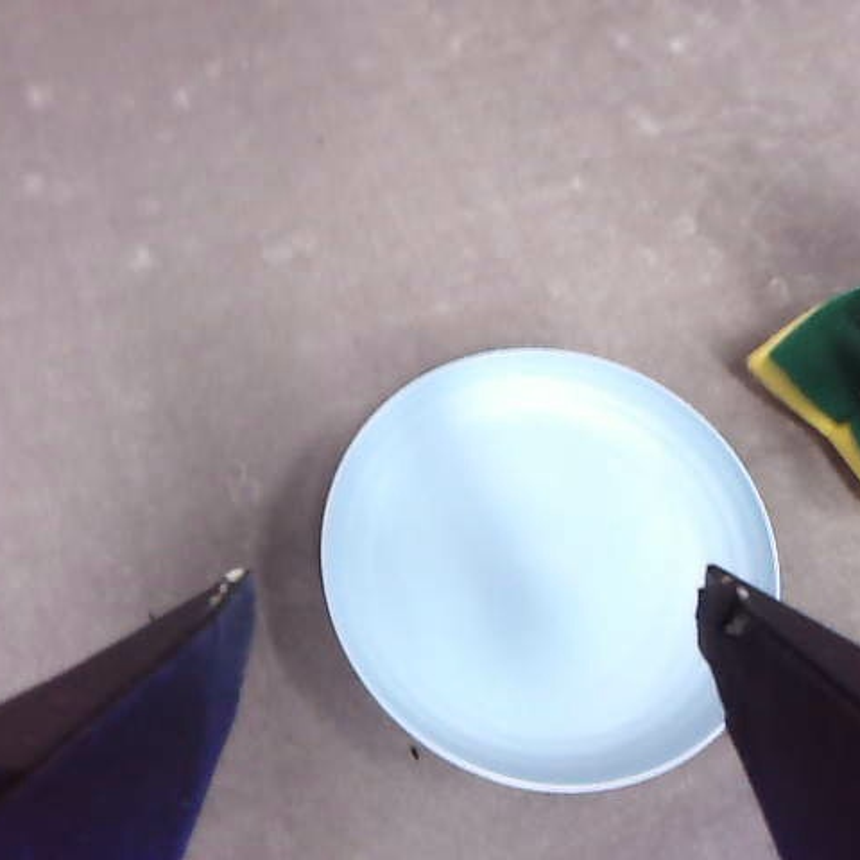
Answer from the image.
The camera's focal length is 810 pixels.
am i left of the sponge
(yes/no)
yes
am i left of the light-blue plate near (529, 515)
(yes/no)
yes
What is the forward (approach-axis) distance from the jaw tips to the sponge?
29.9 centimetres
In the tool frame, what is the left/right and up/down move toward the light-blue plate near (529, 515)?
2.4 centimetres right and 10.3 centimetres down
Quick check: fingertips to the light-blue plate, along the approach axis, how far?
24.5 centimetres
